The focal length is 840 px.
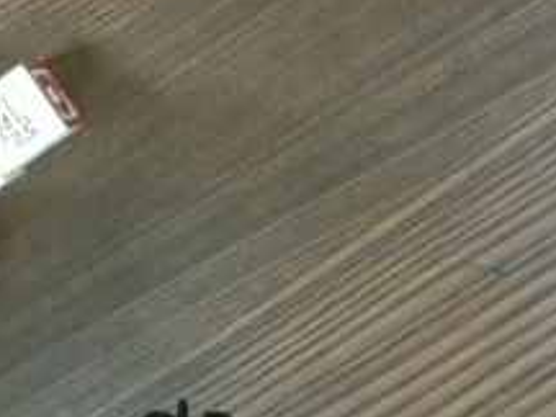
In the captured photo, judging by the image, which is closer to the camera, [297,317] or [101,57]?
[101,57]

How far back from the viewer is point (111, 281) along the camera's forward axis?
1.078ft

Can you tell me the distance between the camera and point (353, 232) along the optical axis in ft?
1.072

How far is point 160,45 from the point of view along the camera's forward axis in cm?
31.2

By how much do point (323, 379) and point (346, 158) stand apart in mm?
88

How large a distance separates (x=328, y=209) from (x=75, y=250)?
100 millimetres

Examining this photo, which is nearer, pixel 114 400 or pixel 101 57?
pixel 101 57

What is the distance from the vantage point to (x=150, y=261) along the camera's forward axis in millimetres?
327

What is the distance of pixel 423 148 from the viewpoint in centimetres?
32.1

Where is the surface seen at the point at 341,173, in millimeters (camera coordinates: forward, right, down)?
(322, 23, -14)

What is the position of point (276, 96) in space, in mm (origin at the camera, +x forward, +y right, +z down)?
(316, -1, -43)

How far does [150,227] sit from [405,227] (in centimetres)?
9.8

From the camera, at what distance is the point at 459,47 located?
314mm

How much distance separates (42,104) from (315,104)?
0.102 m

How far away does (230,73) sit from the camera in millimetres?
314

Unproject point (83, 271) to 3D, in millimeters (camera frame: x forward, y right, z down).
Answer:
(328, -77, 25)

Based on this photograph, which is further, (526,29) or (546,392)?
(546,392)

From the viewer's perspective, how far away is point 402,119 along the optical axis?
0.319 meters

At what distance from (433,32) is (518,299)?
0.107 metres

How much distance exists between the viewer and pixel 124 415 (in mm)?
340

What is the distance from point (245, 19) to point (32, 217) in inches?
4.49
